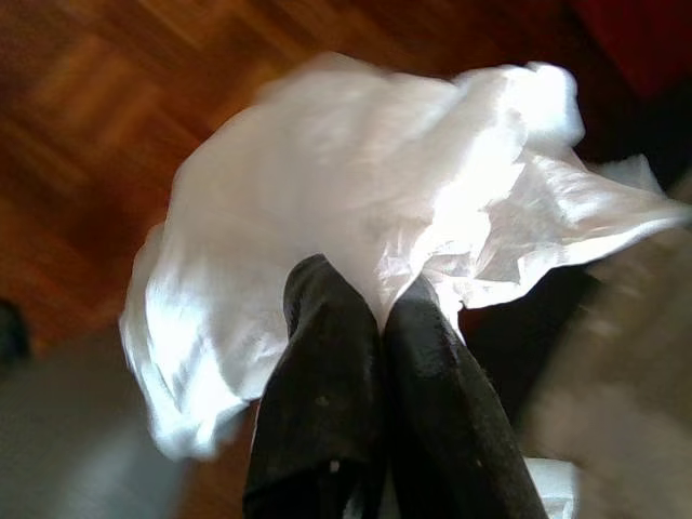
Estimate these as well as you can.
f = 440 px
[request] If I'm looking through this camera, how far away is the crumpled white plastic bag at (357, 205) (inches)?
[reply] The camera is 3 inches from the crumpled white plastic bag at (357, 205).
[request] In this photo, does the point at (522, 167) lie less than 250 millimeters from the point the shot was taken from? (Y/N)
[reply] Y
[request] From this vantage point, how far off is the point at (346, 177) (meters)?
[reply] About 0.09 meters.
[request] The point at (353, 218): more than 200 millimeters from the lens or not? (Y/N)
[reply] N
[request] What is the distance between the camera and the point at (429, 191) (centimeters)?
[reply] The point at (429, 191) sits about 9 centimeters away.
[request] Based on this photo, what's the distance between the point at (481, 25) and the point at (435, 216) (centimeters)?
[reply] My estimate is 97 centimeters.
